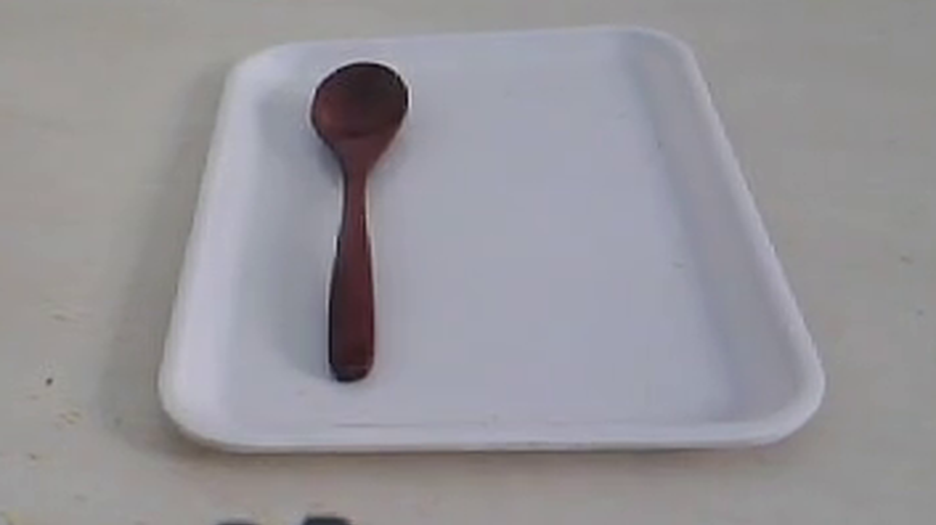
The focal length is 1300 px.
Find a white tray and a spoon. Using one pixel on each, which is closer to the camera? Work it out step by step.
White tray: pixel (587, 292), depth ≈ 43.9 cm
Spoon: pixel (361, 96), depth ≈ 53.0 cm
Depths: 43.9 < 53.0
Closer: white tray
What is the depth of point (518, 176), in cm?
50.2
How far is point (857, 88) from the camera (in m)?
0.54
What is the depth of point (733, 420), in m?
0.38
